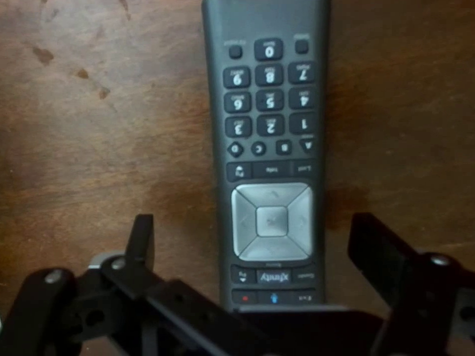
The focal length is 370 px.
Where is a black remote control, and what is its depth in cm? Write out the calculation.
Position in the image: (265, 30)
Endpoints: (214, 154), (324, 154)
Size in the image = 324 − 214 = 110 px
Real size ≈ 4.6 cm
Distance = focal length × real size / size in the image = 370 × 4.6 / 110 = 15.5 cm
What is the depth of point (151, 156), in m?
0.186
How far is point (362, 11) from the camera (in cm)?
16.2
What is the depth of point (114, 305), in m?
0.113
